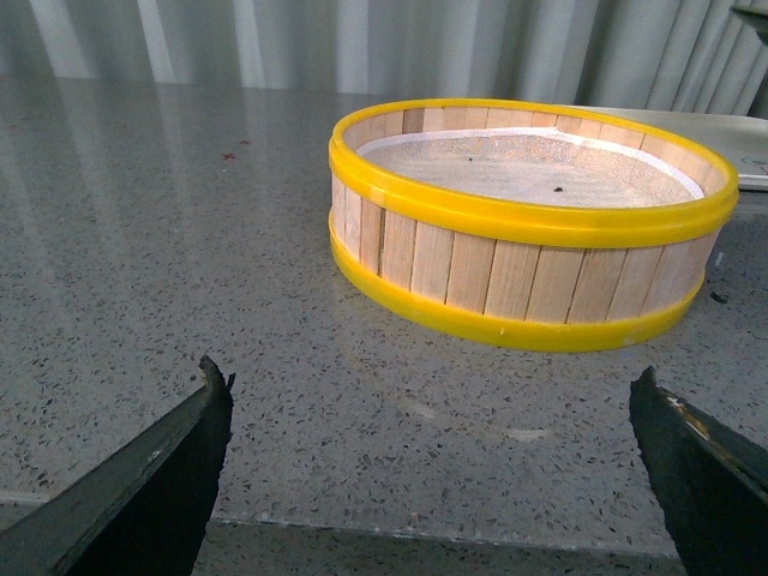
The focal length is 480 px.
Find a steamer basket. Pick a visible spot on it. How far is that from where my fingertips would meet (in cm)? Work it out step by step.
Where the fingertips would meet: at (425, 396), depth ≈ 10.2 cm
Steamer basket: at (528, 216), depth ≈ 18.6 cm
Ahead = object depth − fingertip depth = 18.6 − 10.2 = 8.4 cm
Right of the fingertips ≈ 4.8 cm
Down from the fingertips ≈ -5.2 cm
Straight-line distance = √(ahead² + right² + down²) = √(8.4² + 4.8² + (-5.2)²) = 11.0 cm
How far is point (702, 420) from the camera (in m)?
0.08
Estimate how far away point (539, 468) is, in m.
0.16
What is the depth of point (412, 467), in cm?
16.2
